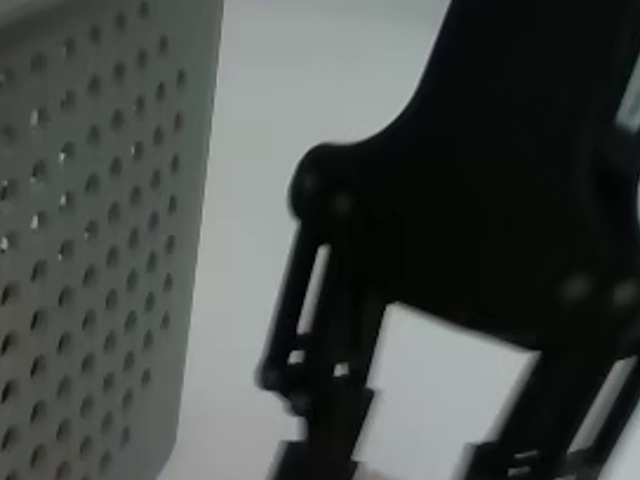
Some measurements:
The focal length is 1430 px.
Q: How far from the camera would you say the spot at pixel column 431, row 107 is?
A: Approximately 255 millimeters.
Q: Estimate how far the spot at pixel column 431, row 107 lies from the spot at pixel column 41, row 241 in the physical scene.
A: Approximately 76 millimeters.
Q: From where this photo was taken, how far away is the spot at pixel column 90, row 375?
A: Approximately 307 millimeters.
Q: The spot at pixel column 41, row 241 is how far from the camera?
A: Approximately 270 millimeters.
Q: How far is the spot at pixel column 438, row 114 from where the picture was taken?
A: Approximately 255 millimeters.
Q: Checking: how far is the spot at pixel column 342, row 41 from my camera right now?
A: Approximately 738 millimeters.
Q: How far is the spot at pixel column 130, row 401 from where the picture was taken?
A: Approximately 335 millimeters.
